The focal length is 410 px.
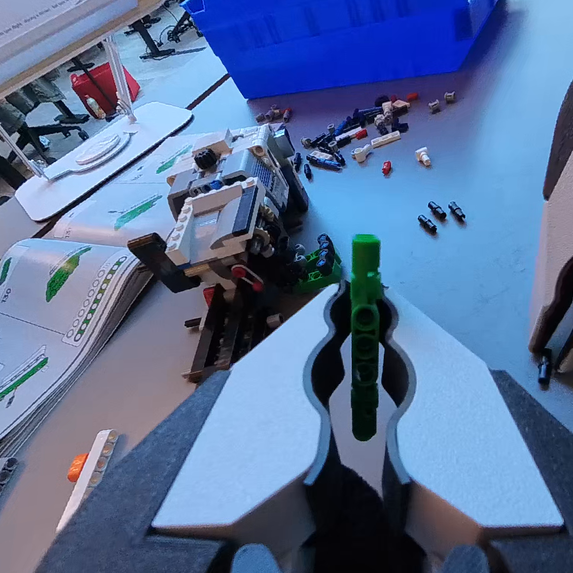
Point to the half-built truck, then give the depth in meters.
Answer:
[237, 207], 0.237 meters

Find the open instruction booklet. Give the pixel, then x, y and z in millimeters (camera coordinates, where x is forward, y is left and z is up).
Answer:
(10, 338), at (368, 210, -45)

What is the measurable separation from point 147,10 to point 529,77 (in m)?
0.395

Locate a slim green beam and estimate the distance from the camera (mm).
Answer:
[363, 354], 115 mm

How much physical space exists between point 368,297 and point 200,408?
0.052 meters

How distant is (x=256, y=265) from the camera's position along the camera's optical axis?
0.248 metres

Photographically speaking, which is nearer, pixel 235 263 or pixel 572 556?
pixel 572 556

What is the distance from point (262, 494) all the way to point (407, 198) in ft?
0.823

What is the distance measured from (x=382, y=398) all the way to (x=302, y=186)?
0.195m

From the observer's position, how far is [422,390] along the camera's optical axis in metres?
0.085

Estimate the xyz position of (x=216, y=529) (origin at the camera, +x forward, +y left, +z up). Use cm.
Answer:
(6.3, 1.1, -3.8)

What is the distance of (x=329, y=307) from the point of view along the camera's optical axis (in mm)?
119

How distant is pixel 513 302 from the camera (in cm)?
18.7

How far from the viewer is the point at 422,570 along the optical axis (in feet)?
0.427

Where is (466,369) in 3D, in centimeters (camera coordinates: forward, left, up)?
(8.9, -4.3, -2.0)

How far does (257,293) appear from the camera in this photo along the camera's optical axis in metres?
0.277

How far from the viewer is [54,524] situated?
0.224 m

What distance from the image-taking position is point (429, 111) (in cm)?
34.7

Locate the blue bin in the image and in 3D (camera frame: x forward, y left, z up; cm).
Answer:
(353, 22), at (39.4, -6.5, 23.5)
